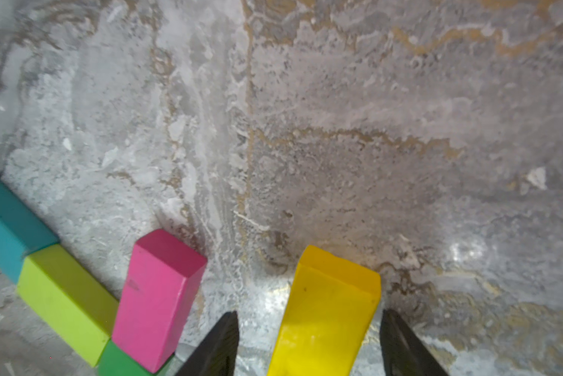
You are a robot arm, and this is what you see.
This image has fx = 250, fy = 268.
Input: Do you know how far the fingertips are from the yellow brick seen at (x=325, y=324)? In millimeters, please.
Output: 5 mm.
